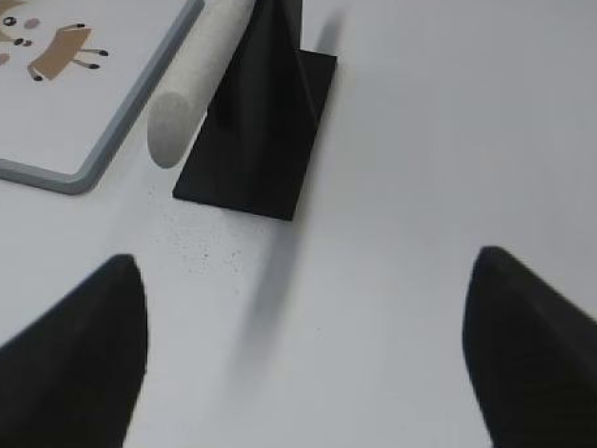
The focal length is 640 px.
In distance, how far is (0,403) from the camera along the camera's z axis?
0.076 meters

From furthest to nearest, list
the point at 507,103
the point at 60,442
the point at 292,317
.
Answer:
the point at 507,103, the point at 292,317, the point at 60,442

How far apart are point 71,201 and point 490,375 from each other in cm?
35.0

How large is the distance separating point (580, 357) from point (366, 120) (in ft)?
1.261

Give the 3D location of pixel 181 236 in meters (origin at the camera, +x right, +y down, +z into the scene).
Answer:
(-0.071, 0.007, 0.396)

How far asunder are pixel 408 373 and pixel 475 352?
24.6 centimetres

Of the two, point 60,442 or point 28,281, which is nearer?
point 60,442

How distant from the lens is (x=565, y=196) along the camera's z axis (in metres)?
0.421

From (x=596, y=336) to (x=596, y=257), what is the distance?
1.120 feet

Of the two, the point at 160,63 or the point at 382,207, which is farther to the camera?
the point at 160,63

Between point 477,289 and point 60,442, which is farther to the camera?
point 477,289

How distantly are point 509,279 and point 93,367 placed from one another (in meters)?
0.063

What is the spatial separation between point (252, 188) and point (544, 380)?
0.332m

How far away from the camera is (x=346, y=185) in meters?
0.421

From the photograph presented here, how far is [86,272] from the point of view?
0.378 m

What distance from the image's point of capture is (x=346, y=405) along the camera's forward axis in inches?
13.41

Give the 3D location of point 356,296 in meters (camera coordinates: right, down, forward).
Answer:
(0.034, 0.042, 0.376)

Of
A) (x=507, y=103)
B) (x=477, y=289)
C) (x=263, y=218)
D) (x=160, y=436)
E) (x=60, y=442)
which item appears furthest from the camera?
(x=507, y=103)

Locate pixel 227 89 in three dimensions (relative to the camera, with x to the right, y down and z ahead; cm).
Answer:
(-3.7, -6.9, 32.5)

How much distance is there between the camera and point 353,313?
0.370 meters

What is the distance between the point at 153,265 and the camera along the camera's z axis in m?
0.384

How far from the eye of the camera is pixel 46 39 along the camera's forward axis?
0.484 m

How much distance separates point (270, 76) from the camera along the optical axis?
391mm
